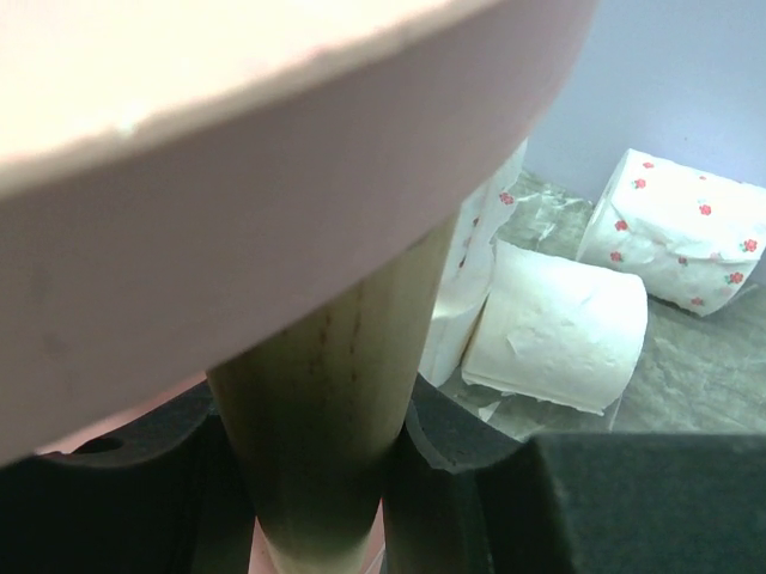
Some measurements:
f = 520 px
What depth does the camera see the plain white roll @ (555, 341) at? Answer: Approx. 345 millimetres
Ignore everything else; how wide is the plain white roll @ (555, 341)? Answer: Approx. 101 millimetres
